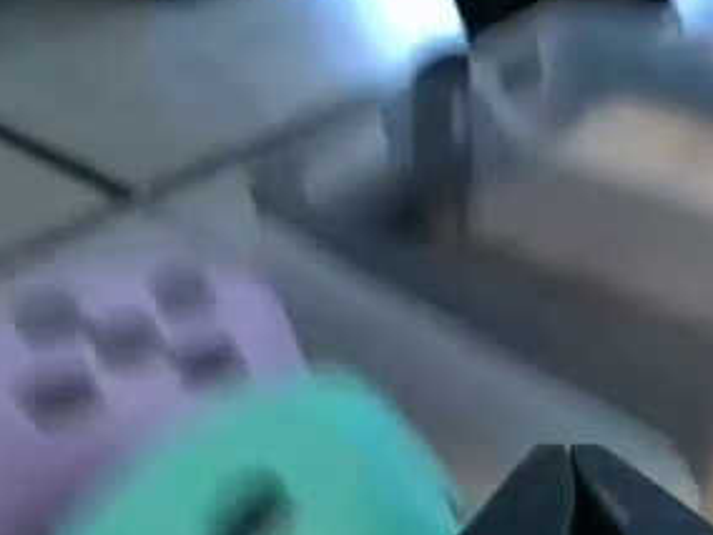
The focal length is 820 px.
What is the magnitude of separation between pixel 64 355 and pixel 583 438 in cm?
13.1

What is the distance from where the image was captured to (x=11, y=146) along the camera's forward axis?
7.977 ft

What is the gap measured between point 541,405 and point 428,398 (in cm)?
3.9

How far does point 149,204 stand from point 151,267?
198.6 cm

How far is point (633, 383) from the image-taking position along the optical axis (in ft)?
1.04

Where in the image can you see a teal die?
[252,533]

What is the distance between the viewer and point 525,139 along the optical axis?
37.7cm

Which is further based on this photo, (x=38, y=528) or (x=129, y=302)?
(x=129, y=302)

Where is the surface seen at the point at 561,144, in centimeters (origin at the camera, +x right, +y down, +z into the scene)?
(12.7, -7.6, 49.8)

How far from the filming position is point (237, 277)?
0.24 meters

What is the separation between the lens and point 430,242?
0.41m

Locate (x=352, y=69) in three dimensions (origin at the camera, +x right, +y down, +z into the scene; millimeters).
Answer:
(1, -679, 2924)

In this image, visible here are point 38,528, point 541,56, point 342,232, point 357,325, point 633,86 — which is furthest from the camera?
point 633,86

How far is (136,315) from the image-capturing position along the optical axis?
225mm

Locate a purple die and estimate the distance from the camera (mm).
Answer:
[116, 360], 210 mm

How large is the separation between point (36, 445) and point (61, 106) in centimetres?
263.6

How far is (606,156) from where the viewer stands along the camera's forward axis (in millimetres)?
487

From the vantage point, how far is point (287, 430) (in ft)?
0.52

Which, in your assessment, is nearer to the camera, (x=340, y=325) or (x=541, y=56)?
(x=340, y=325)
